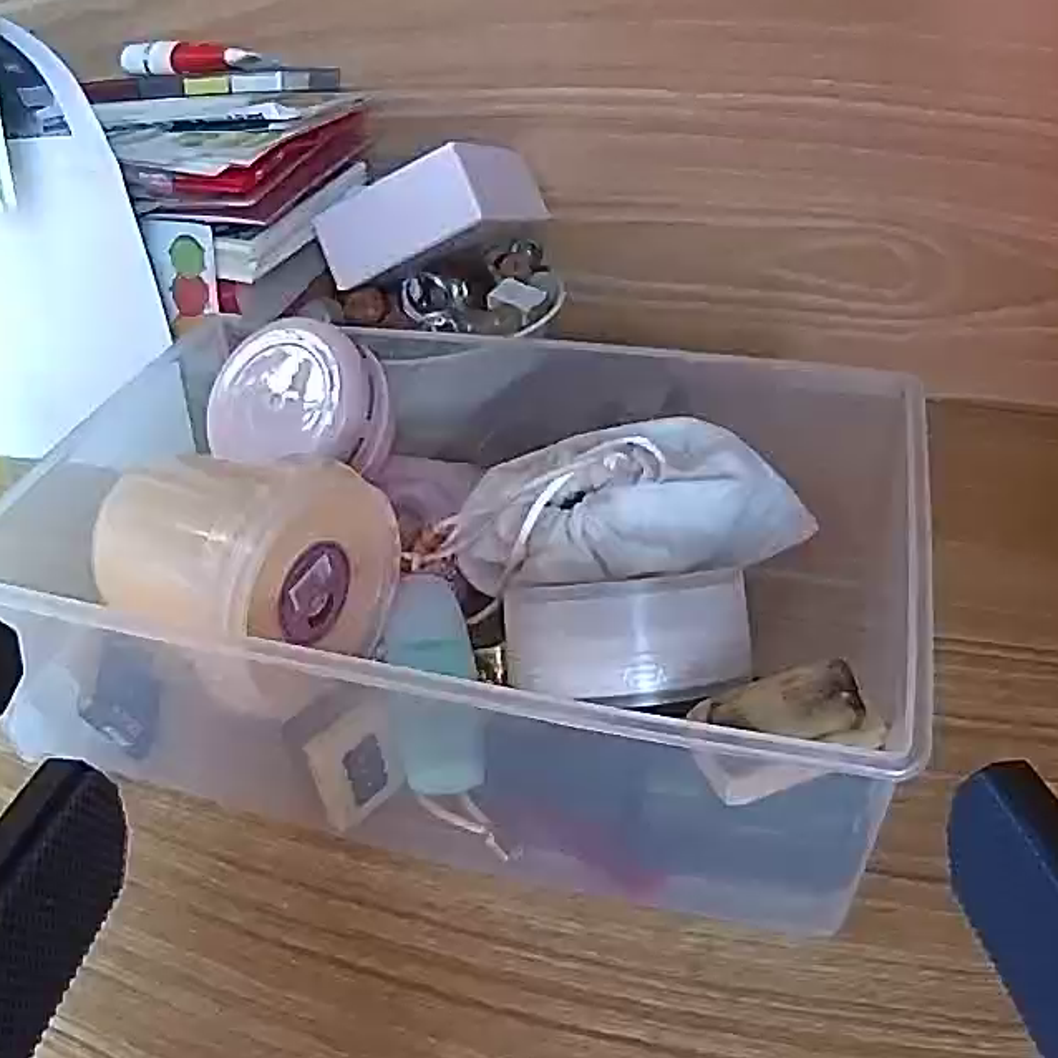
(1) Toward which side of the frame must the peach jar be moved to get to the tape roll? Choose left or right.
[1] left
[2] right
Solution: 2
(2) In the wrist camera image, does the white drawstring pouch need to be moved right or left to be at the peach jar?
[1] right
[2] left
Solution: 2
